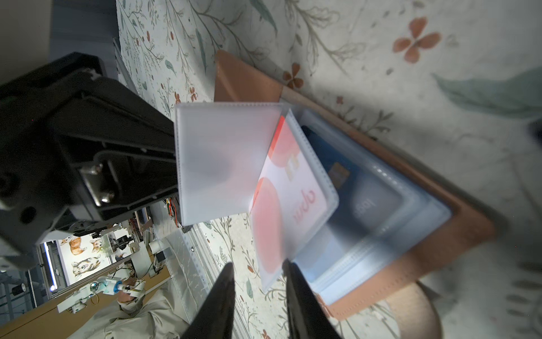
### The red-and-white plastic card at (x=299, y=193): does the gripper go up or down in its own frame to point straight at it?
up

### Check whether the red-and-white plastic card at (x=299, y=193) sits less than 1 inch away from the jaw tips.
no

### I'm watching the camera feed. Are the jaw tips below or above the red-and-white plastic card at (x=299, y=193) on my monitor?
below

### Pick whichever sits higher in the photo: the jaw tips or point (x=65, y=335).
the jaw tips

